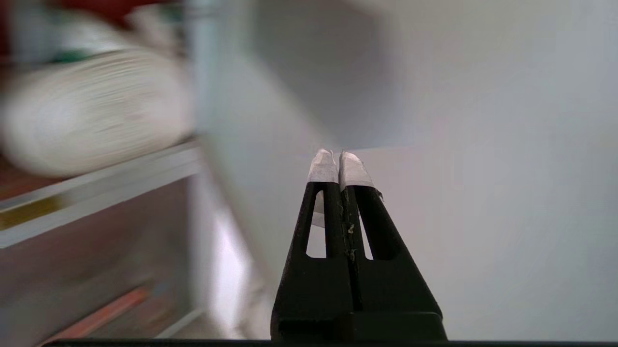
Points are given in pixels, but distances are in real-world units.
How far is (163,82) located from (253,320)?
0.802m

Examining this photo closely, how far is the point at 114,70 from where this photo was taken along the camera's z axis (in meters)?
0.476

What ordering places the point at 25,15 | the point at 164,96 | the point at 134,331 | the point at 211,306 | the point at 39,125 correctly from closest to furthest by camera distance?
the point at 25,15 < the point at 39,125 < the point at 164,96 < the point at 134,331 < the point at 211,306

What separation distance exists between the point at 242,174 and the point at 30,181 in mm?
328

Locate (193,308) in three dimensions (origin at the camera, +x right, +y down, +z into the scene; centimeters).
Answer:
(-42.5, 48.9, 113.7)

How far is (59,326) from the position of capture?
684mm

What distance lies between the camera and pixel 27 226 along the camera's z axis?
19.17 inches

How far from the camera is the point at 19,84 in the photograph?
0.430m

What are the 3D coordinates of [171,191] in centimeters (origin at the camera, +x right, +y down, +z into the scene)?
(-29.6, 3.6, 66.7)

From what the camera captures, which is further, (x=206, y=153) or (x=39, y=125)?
(x=206, y=153)

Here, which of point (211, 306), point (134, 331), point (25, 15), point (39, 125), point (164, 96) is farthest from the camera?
point (211, 306)

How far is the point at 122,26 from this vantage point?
525mm

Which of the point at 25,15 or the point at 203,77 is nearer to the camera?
the point at 25,15

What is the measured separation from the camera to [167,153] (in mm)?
603

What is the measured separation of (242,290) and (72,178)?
62.4cm

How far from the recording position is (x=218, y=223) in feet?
2.902

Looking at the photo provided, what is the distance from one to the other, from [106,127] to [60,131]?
62 mm

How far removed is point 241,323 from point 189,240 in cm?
43.5

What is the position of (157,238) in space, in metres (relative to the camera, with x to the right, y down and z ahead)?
(-0.359, 0.150, 0.736)

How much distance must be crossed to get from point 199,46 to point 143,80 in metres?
0.109

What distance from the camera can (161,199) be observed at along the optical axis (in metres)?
0.663

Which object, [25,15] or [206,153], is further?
[206,153]

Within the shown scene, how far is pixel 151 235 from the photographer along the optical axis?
71.7cm
